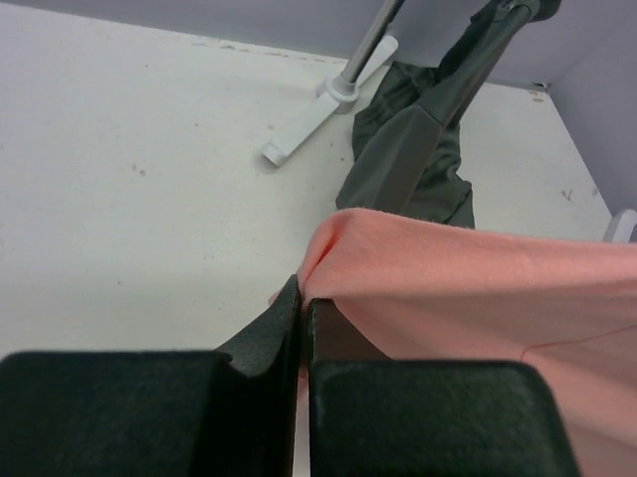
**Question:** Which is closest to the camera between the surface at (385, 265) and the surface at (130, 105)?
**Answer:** The surface at (385, 265) sits closer.

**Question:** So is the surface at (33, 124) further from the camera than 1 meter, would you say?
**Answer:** No

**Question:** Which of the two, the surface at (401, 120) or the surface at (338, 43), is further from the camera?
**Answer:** The surface at (338, 43) is deeper.

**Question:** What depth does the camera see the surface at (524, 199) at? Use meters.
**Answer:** Its depth is about 0.650 meters.

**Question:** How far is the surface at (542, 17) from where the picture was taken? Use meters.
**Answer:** It's roughly 0.606 meters from the lens.

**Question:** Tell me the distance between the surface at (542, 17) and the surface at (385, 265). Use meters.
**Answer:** Around 0.660 meters.

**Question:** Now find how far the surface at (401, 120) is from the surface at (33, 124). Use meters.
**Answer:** ~0.397 meters

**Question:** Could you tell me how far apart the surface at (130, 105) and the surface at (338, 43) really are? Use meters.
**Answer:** My estimate is 0.357 meters.

